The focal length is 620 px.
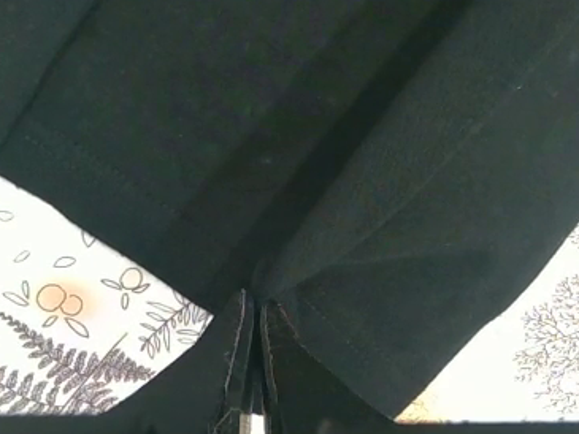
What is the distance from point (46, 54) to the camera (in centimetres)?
16.2

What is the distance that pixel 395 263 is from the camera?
193mm

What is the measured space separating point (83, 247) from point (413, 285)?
0.331ft

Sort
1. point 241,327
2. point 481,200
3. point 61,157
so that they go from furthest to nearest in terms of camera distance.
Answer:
point 481,200, point 61,157, point 241,327

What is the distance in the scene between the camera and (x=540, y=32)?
18.3 centimetres

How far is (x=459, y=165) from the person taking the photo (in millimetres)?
187

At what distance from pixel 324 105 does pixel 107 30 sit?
0.063 m

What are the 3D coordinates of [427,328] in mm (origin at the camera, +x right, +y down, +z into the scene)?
(44, 36, 202)

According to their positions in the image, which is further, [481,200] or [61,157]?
[481,200]

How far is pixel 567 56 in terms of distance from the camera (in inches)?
7.31

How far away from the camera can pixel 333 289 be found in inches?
7.63

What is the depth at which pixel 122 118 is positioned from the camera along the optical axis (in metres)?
0.170

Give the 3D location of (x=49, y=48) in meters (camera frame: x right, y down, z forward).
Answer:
(-0.063, -0.044, 0.162)

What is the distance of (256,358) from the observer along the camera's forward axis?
10.2cm

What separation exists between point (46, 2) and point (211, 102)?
50 millimetres

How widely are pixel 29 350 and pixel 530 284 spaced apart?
160mm

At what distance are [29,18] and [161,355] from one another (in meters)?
0.104

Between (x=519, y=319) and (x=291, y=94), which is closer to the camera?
(x=291, y=94)

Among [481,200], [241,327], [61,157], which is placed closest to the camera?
[241,327]

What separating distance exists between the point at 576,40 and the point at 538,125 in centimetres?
2.6

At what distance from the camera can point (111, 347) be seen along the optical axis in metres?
0.187

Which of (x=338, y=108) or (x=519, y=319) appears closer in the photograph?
(x=338, y=108)

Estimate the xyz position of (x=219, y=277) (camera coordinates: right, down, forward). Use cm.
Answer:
(-2.1, 1.8, 18.7)
